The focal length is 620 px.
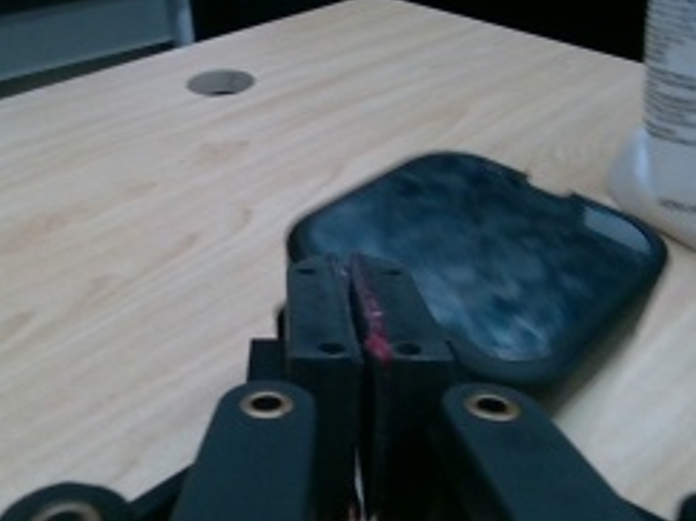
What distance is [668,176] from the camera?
11.27 inches

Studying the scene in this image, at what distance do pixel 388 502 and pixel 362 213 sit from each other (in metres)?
0.091

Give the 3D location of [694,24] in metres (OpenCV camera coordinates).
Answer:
(0.132, -0.091, 0.255)

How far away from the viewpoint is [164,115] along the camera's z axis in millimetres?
403

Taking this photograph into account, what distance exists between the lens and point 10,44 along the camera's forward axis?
141.3cm

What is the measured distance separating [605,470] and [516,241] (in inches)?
3.74

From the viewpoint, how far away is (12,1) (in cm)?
150.0

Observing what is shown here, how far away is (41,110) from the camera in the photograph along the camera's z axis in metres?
0.405

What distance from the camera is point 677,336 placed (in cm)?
25.5

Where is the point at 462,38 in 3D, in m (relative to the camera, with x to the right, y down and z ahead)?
(0.092, -0.183, 0.527)

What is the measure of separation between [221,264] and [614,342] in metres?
0.179

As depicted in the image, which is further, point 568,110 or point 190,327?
point 568,110

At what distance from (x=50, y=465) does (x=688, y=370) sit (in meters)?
0.228

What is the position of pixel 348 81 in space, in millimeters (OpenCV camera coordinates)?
(-1, -128, 451)

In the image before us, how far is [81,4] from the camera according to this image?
1.483 m

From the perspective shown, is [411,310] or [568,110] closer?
[411,310]

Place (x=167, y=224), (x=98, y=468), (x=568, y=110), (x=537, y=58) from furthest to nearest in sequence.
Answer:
(x=537, y=58)
(x=568, y=110)
(x=167, y=224)
(x=98, y=468)

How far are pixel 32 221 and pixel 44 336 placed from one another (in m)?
0.089

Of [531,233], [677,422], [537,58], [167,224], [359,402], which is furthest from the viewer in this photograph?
[537,58]

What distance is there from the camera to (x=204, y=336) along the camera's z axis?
24.3 centimetres

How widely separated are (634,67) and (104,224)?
39.9cm

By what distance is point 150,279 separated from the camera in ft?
0.887

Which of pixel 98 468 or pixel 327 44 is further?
pixel 327 44
